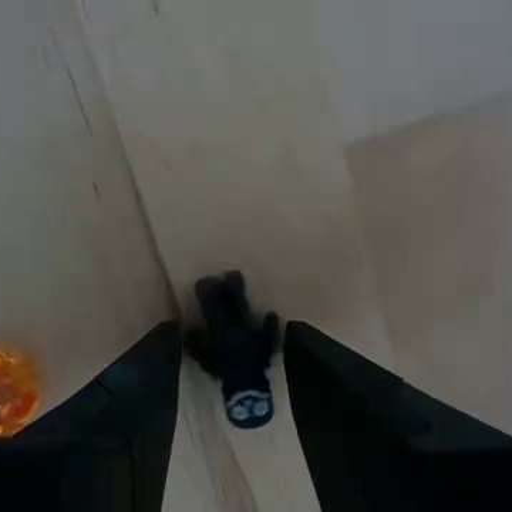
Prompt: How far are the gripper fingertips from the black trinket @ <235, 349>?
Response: approximately 1.0 cm

